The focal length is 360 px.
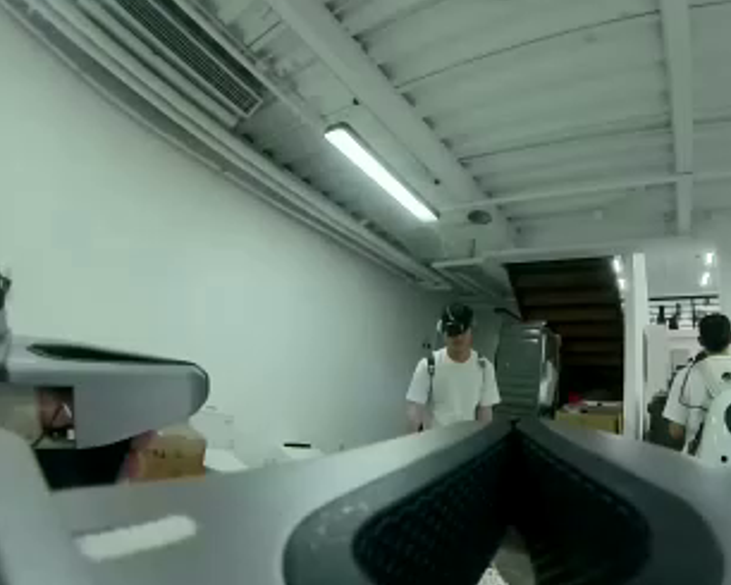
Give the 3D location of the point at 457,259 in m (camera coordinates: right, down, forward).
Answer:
(1.052, -0.385, 4.159)

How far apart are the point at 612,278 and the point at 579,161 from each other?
5.994 feet

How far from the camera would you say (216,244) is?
3.284 metres

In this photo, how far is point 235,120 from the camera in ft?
8.883

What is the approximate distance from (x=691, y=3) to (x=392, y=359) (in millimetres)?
4507

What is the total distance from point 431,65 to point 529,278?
2900 mm

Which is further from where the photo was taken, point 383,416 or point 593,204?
point 383,416

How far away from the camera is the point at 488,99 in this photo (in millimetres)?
1970

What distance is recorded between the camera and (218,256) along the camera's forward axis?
3.292m

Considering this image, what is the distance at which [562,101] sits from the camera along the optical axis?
174.7cm

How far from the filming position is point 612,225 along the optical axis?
2.748 metres

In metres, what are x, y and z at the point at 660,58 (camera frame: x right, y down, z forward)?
(1.422, -1.227, 1.184)

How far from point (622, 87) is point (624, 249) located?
181.0cm

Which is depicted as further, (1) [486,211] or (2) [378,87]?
(1) [486,211]

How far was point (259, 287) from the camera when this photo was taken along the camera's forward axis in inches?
139.35

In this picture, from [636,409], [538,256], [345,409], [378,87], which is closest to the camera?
[378,87]

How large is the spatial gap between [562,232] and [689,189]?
1412 millimetres

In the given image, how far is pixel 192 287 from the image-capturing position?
3130 mm

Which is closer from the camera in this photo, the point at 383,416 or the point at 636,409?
the point at 636,409

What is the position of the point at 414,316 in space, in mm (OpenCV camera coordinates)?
(647, 330, 4994)

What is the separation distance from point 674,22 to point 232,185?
3506mm

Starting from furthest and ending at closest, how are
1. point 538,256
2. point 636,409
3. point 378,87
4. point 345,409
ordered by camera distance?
point 345,409 > point 538,256 > point 636,409 > point 378,87

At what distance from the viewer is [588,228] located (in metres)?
2.924
